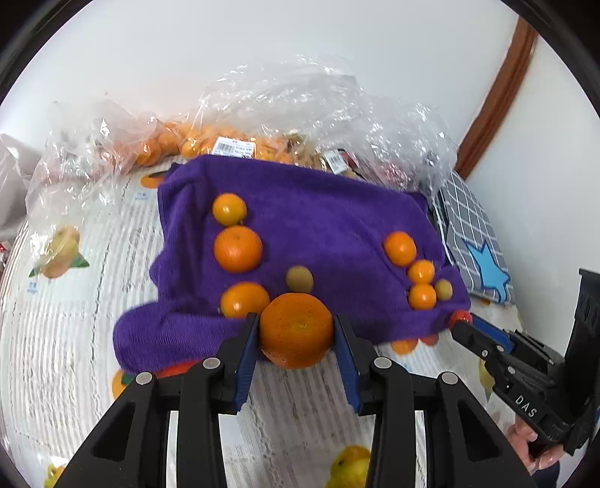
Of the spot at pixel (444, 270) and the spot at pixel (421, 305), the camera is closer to the spot at pixel (421, 305).
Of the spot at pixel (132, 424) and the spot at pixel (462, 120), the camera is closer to the spot at pixel (132, 424).
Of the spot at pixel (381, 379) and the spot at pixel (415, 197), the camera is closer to the spot at pixel (381, 379).
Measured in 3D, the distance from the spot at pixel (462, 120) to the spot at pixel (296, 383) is 0.74 metres.
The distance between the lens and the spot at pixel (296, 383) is 0.16 metres.
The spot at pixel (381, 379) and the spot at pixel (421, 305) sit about 0.18 metres from each other.
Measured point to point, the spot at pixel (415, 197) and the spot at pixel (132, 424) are 0.42 metres apart.
